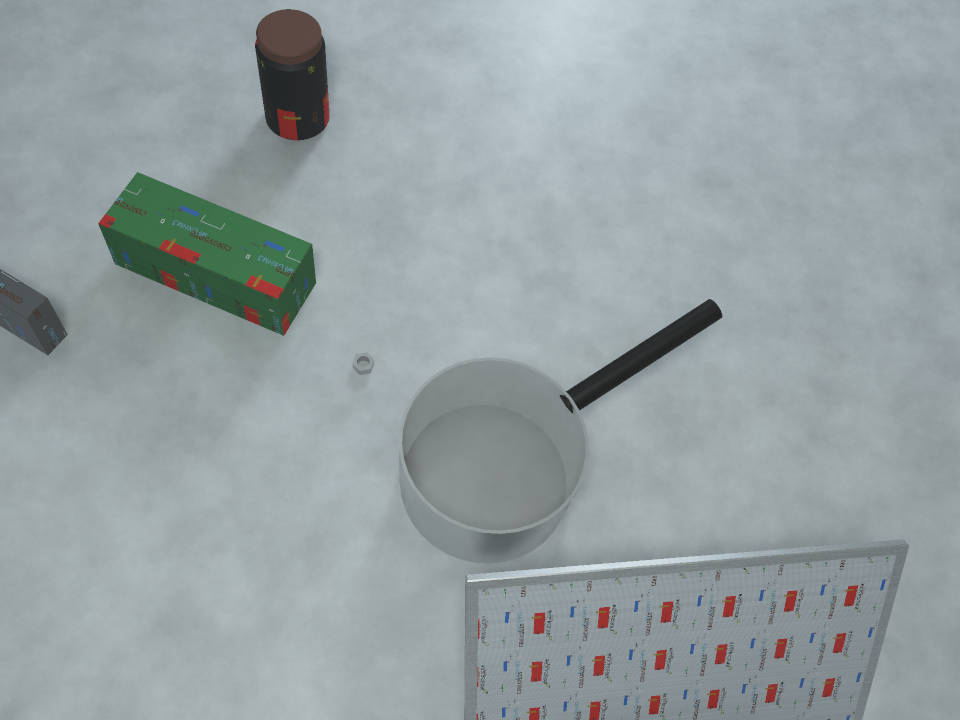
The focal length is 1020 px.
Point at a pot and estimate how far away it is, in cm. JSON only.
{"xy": [508, 446], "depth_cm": 101.0}
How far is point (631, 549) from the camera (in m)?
0.975
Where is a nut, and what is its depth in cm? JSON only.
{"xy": [363, 358], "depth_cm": 104.0}
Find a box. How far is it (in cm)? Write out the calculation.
Location: (209, 253)
Opposite edges: (109, 210), (308, 294)
Size in the image = sqrt((308 - 109)^2 + (294 - 210)^2) = 216 px
True size ≈ 21.0 cm
Distance from the camera = focal length * true size / size in the image = 1020 * 21.0 / 216 = 99.2 cm
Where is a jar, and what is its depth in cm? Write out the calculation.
Location: (293, 74)
Opposite edges: (285, 9), (301, 139)
Size in the image = sqrt((301 - 285)^2 + (139 - 9)^2) = 131 px
True size ≈ 14.3 cm
Distance from the camera = focal length * true size / size in the image = 1020 * 14.3 / 131 = 111.3 cm
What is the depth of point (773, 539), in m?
0.992
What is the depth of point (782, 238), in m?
1.164
